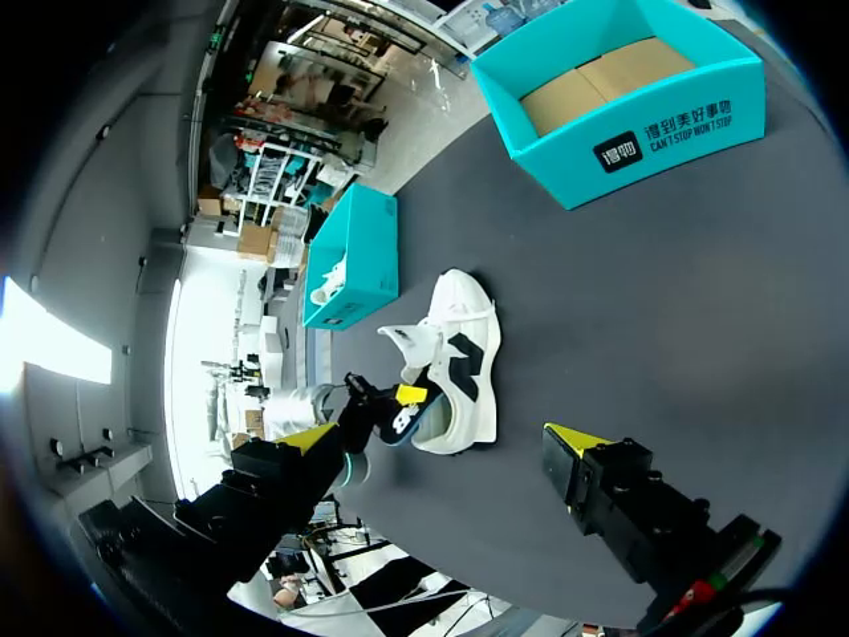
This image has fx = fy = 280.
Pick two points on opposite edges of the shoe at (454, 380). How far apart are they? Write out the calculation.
Real span ≈ 23.0 cm
Endpoints: (431, 302), (473, 443)
Span in pixels = √((473 − 431)² + (443 − 302)²) = 147 px
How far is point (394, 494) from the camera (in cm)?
60.0
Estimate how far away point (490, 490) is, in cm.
39.8
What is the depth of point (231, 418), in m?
1.912
